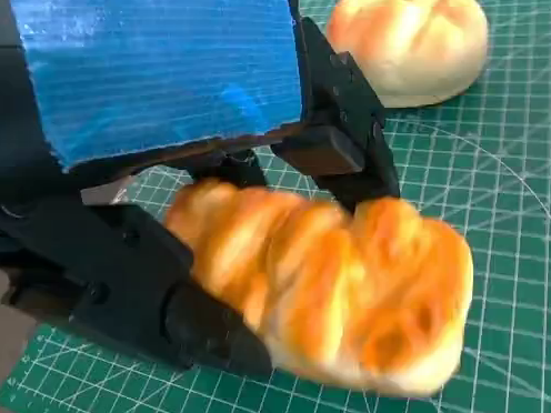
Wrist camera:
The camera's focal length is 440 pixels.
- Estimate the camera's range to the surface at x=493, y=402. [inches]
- It's roughly 5.0 in from the lens.
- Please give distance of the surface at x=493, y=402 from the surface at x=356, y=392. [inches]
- It's about 1.7 in.
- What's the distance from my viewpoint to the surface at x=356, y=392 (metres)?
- About 0.143 m.
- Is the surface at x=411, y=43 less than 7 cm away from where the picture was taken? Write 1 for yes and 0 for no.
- 0
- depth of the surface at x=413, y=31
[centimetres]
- Approximately 18.2 cm.
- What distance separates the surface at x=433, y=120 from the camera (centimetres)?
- Close to 20.0 cm.
